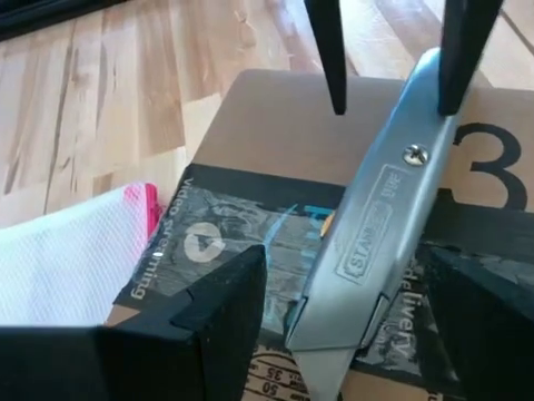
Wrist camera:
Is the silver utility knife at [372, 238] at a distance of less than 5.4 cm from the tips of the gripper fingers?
Yes
